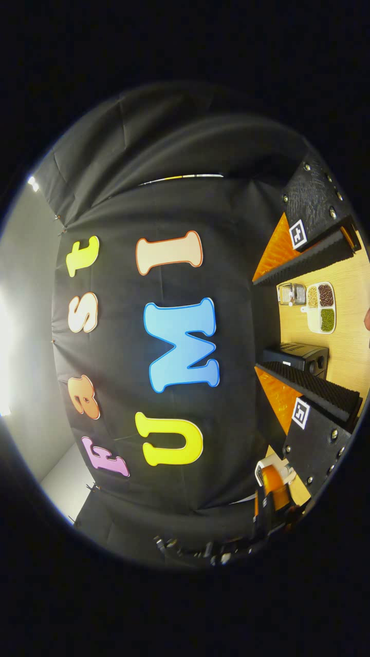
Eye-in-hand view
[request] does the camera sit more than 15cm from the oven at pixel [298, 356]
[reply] yes
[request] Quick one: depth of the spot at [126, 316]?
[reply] 59.7cm
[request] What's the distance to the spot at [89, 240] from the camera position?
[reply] 58.8cm
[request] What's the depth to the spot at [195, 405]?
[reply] 60.4cm
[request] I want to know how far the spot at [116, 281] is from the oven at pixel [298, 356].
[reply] 74.5cm
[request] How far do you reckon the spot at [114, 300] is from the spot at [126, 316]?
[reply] 9.3cm
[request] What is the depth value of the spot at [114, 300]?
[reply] 59.6cm
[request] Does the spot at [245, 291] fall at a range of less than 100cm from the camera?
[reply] yes
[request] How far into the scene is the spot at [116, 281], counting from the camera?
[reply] 59.6cm
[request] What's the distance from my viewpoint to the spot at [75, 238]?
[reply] 58.1cm
